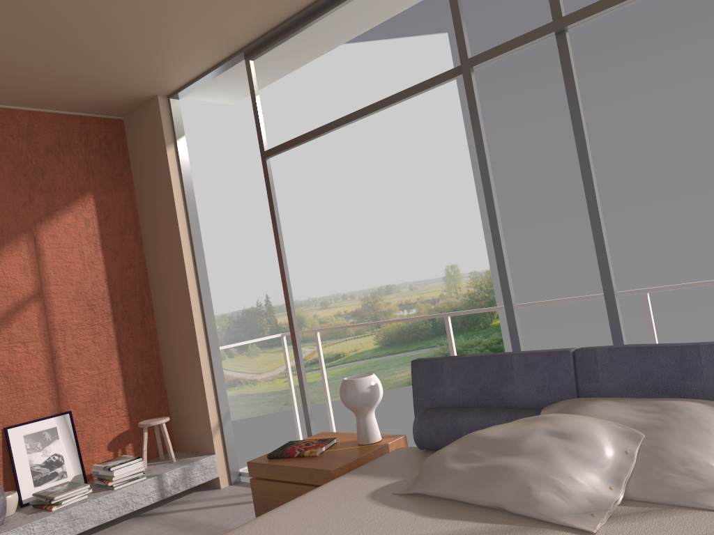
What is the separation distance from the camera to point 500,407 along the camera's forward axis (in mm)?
2621

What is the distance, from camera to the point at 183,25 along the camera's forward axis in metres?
3.86

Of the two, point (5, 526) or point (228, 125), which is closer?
point (5, 526)

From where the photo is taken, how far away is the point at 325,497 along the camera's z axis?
94.8 inches

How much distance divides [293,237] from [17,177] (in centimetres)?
1736

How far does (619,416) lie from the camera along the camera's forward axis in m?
2.11

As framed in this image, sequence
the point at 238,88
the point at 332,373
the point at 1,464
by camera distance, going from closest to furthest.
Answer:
the point at 1,464 → the point at 238,88 → the point at 332,373

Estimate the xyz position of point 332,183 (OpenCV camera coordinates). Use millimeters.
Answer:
(-892, -3027, 22278)

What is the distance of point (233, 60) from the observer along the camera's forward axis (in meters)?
4.46

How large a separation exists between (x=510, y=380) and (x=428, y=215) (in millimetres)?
20259

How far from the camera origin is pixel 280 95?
2222 centimetres

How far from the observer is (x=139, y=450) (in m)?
4.99

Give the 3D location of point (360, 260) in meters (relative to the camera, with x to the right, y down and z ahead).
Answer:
(0.11, -0.24, 22.25)

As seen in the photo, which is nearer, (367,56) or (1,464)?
(1,464)

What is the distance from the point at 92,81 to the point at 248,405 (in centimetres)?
1808

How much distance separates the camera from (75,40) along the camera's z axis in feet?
12.5

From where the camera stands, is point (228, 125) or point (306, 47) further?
point (228, 125)

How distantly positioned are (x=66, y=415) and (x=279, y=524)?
3062 millimetres

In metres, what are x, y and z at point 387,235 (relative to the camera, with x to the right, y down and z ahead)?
(1.10, -1.15, 22.44)

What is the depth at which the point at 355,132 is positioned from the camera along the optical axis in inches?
887

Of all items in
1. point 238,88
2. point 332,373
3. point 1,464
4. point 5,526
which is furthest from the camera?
point 332,373

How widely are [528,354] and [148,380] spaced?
3550 millimetres

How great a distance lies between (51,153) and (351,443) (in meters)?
3.38
